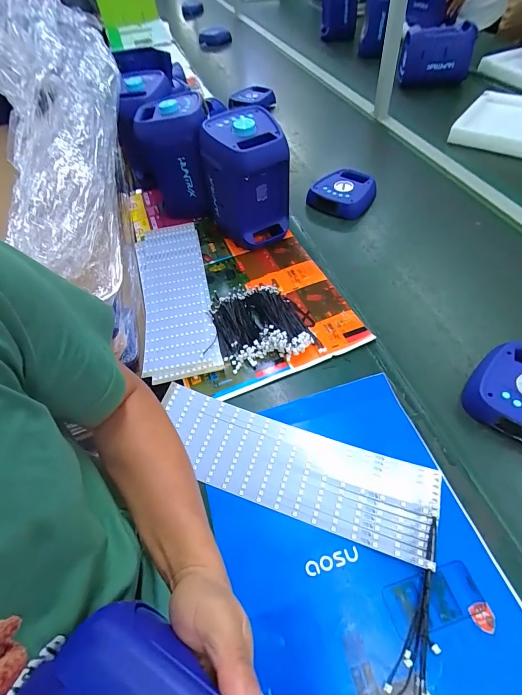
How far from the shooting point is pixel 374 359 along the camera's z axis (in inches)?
24.46

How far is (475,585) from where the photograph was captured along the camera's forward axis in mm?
422

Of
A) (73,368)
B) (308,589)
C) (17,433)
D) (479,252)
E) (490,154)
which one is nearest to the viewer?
(17,433)

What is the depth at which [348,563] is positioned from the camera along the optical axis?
449mm

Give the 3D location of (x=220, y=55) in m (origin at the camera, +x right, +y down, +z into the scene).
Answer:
(-0.150, -1.079, 1.259)

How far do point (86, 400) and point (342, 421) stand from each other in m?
0.40

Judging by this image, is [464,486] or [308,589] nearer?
[308,589]

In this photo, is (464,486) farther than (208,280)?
No

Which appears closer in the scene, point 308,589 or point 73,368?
point 73,368

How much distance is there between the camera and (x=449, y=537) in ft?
1.48

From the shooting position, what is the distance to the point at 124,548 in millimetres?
288

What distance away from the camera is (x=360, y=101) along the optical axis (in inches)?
41.18

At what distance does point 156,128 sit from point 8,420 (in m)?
0.74

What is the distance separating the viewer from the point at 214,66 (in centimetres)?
132.9

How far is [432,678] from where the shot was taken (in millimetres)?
378

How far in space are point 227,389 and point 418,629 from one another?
0.41 meters

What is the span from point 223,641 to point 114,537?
140mm

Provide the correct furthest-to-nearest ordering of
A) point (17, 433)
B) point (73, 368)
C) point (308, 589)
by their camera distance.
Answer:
1. point (308, 589)
2. point (73, 368)
3. point (17, 433)

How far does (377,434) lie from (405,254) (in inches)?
18.46

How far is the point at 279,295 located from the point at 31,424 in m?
0.55

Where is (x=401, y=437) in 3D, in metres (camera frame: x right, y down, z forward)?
(0.217, 0.139, 0.528)

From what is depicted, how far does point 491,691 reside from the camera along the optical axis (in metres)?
0.37

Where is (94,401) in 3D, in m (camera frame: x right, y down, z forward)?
(-0.142, 0.046, 0.290)
